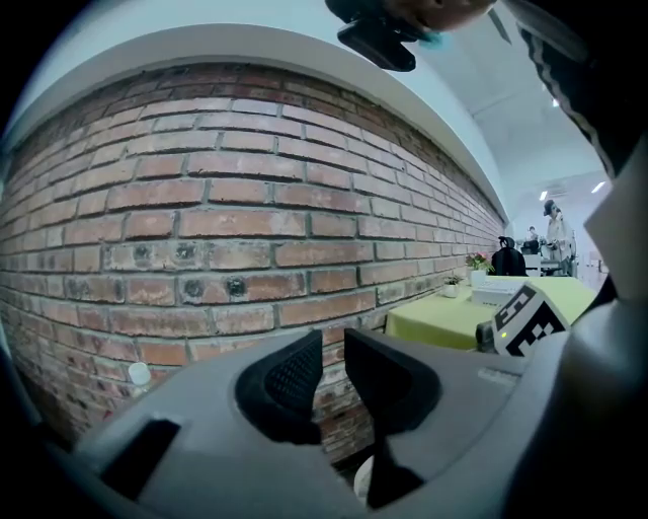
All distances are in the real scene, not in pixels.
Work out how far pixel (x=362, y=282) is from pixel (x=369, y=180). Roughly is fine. 266 millimeters.
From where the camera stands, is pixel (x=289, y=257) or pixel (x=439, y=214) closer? Pixel (x=289, y=257).
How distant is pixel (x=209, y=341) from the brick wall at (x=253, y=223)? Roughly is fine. 229 millimeters.
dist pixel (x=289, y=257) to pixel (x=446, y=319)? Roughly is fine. 358 millimeters.
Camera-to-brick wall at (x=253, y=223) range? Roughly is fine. 257 millimeters.
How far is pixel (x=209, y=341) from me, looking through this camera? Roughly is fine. 212 millimeters.
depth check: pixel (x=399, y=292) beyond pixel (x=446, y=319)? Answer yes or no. Yes.
